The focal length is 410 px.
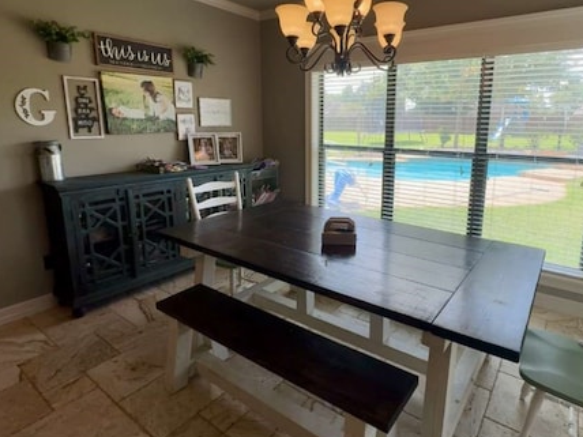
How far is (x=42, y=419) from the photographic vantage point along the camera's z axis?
2.25 metres

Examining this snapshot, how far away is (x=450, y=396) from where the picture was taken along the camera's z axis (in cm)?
170

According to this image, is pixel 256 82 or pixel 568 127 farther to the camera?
pixel 256 82

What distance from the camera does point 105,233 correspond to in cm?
312

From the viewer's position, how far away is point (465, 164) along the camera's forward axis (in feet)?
10.2

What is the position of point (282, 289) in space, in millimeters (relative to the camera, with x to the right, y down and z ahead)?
(-50, 519, 3164)

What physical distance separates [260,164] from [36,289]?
1.99 meters

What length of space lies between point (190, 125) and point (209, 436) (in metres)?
2.52

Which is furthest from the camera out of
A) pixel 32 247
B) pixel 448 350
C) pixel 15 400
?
pixel 32 247

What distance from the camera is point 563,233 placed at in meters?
2.79

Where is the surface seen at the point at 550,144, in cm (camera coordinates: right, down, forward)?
(183, -52, 269)

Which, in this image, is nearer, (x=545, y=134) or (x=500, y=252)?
(x=500, y=252)

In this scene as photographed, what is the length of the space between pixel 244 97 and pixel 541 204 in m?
2.87

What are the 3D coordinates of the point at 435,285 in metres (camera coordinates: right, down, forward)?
(0.61, 0.28, 1.72)

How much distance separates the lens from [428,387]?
1.68 m

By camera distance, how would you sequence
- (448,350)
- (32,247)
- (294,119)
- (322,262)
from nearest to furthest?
1. (448,350)
2. (322,262)
3. (32,247)
4. (294,119)

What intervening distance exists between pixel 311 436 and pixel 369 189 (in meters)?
2.39

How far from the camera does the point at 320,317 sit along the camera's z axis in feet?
8.59

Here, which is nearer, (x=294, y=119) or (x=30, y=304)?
(x=30, y=304)

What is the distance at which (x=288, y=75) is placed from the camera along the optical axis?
4016mm

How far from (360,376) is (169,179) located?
7.33 feet

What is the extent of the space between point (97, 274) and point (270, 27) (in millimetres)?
2706

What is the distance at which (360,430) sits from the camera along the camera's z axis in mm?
1602
